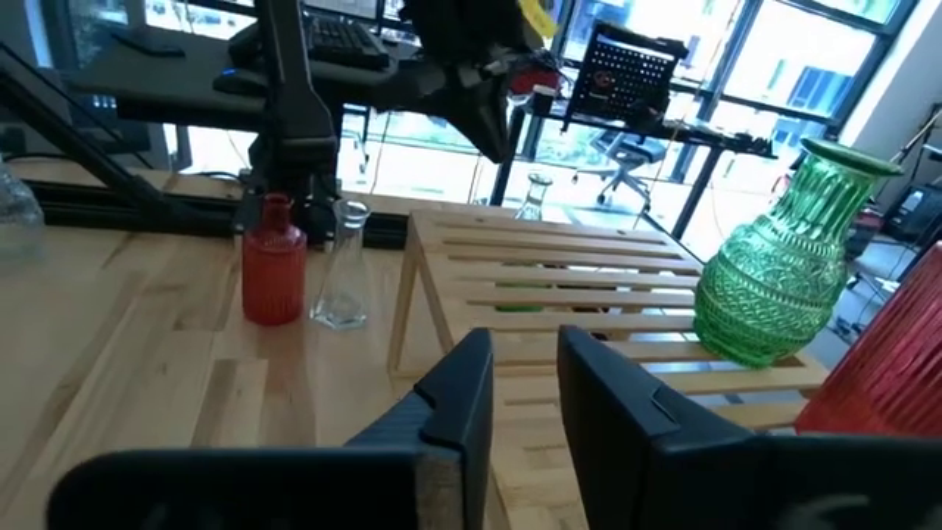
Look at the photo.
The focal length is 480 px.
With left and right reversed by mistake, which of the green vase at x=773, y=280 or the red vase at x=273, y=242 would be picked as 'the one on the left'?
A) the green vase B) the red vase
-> A)
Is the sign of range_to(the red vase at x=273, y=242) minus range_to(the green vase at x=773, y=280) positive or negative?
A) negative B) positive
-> B)
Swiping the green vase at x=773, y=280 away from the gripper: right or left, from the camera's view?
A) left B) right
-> B)
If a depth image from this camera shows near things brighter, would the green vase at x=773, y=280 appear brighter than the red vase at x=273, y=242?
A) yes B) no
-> A)
